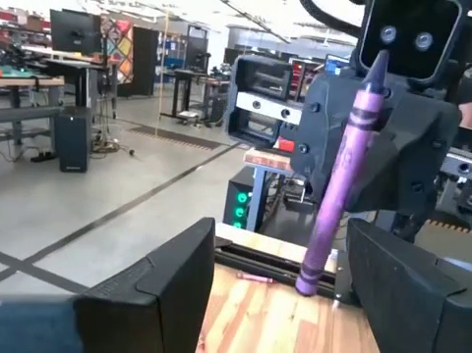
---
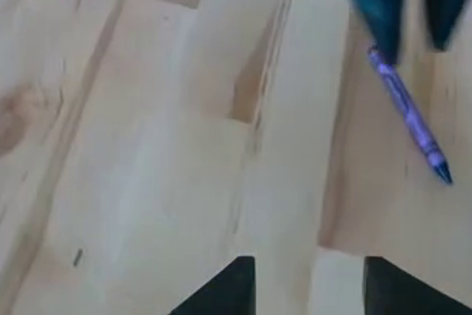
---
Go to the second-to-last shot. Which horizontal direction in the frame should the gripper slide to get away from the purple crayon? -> left
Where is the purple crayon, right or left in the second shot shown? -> right
